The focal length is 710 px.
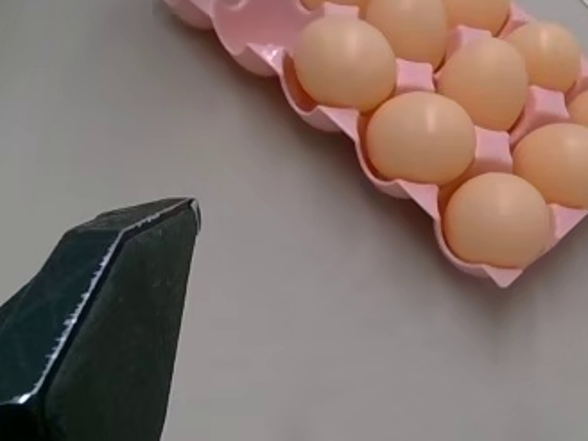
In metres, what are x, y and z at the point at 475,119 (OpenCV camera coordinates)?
(0.079, -0.044, 0.298)

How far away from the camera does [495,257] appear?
10.25 inches

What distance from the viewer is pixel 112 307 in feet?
0.236

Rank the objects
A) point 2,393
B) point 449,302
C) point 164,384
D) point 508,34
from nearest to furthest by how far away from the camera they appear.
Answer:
point 2,393
point 164,384
point 449,302
point 508,34

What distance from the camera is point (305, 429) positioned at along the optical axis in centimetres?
23.1

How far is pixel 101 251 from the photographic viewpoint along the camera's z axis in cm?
7.5

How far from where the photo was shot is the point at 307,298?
264 mm

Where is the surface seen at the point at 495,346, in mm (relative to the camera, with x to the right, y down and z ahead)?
(75, 47, 259)

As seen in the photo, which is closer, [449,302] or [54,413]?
[54,413]

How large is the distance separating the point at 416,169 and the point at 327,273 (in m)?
0.053

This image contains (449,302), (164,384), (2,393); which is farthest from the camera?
(449,302)

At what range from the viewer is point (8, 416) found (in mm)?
60

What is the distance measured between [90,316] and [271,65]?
248 millimetres

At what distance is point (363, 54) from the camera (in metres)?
0.289

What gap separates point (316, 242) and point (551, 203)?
0.099m

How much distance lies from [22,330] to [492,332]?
8.80 inches

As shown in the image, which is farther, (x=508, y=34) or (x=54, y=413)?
(x=508, y=34)

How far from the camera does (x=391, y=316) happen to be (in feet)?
0.862

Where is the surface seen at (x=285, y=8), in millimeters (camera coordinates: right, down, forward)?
(-3, -101, 333)

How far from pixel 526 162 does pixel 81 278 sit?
0.245 metres

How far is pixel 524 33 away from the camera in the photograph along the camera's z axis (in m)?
0.322

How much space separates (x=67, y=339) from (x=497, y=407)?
0.207 meters

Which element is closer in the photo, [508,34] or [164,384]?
[164,384]
